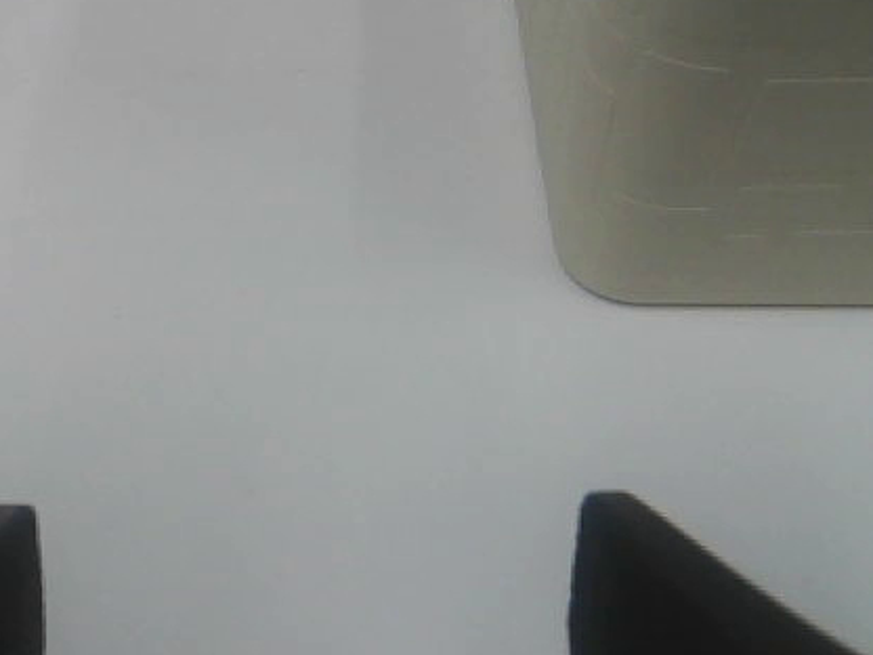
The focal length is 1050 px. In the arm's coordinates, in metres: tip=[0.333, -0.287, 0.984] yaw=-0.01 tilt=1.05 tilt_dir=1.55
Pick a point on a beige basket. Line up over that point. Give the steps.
Beige basket: at (739, 85)
Going straight down, the gripper lands: below the picture
Gap right in the picture: about 0.143 m
Gap up in the picture: about 0.206 m
Picture right, in the arm's axes = (cos(yaw), sin(yaw)) = (cos(-0.01), sin(-0.01)) = (1.000, -0.010)
Picture up, in the arm's axes = (-sin(yaw), cos(yaw)) = (0.010, 1.000)
Move = gap right * picture right + gap up * picture up = 0.143 * (1.000, -0.010) + 0.206 * (0.010, 1.000) = (0.145, 0.205) m
New position = tip + move = (0.333, -0.287) + (0.145, 0.205) = (0.478, -0.082) m
Length of the move = sqrt(0.145^2 + 0.205^2) = 0.251 m
Lined up before moving (within 0.02 m)? 0.251 >= 0.02, so no
